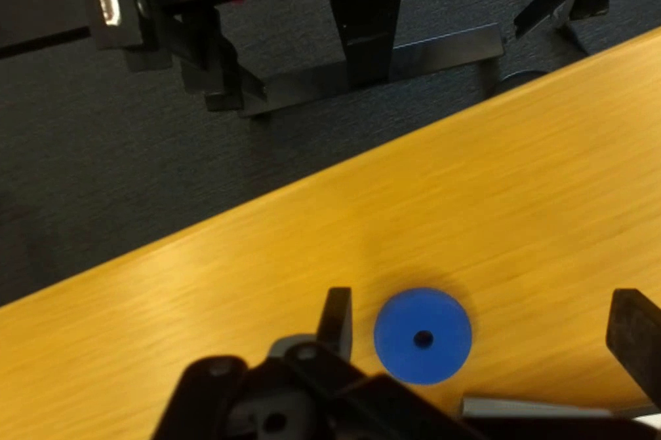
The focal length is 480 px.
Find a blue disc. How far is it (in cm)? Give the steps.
Pixel: (399, 335)
Endpoints: (374, 336), (472, 336)
Size in the image = 472 - 374 = 98 px
True size ≈ 3.6 cm
Depth = focal length * true size / size in the image = 480 * 3.6 / 98 = 17.6 cm
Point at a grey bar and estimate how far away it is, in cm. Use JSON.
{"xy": [448, 51], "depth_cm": 108.0}
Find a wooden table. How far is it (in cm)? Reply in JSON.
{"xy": [526, 196], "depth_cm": 18.5}
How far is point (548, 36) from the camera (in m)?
1.115
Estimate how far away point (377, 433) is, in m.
0.084
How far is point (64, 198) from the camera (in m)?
1.176
